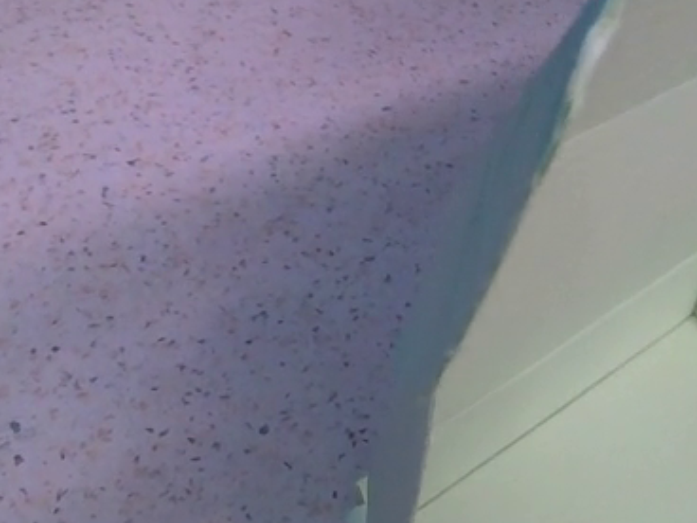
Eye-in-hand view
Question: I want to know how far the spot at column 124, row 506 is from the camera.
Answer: Roughly 221 mm.

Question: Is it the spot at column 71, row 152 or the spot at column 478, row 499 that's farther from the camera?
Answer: The spot at column 71, row 152 is further.

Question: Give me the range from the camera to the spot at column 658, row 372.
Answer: 241 mm or so.

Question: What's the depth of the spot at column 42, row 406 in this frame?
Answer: It's 242 mm away.

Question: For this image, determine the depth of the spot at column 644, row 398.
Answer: 235 mm or so.

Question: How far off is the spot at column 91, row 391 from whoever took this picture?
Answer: 245 mm from the camera.

